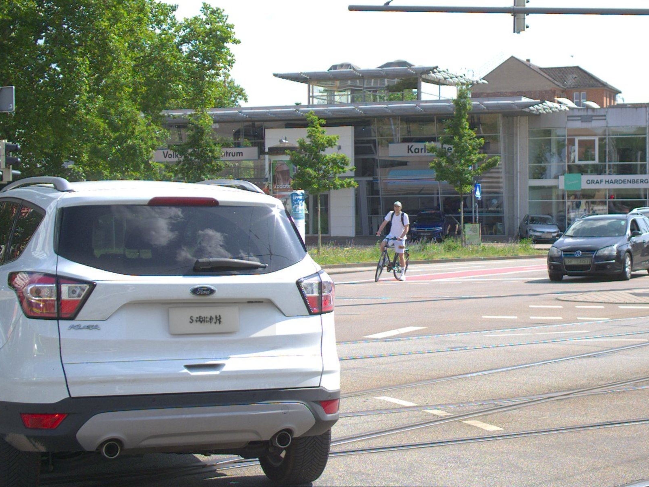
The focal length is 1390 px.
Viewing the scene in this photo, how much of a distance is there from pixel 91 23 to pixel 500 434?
42.3m

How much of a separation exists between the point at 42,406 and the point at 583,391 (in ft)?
21.6

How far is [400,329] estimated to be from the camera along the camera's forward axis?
17.7 m

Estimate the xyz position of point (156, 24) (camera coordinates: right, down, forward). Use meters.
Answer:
(-6.39, -8.26, 52.90)

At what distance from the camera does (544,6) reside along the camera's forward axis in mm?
28805

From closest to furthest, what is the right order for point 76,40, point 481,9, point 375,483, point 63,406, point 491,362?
point 63,406 < point 375,483 < point 491,362 < point 481,9 < point 76,40

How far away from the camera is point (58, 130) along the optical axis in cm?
5122

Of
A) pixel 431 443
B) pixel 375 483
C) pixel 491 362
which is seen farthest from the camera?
pixel 491 362

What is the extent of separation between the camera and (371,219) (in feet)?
261

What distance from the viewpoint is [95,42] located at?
191ft

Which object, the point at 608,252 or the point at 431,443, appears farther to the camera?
the point at 608,252

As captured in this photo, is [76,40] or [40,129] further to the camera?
[76,40]

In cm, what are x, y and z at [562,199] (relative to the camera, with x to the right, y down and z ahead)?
(1322, -245, 7691)

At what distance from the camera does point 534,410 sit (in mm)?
10572

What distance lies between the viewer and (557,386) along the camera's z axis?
12005mm

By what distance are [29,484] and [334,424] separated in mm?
1455

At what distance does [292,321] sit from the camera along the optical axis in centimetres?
655

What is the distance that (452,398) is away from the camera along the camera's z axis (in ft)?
36.8

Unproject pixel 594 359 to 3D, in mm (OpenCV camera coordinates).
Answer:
(2806, 1194, 14409)

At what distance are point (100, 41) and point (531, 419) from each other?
137ft

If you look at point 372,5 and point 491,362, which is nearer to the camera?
point 491,362

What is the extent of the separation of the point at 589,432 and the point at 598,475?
1.70 meters

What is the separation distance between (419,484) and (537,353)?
7338mm
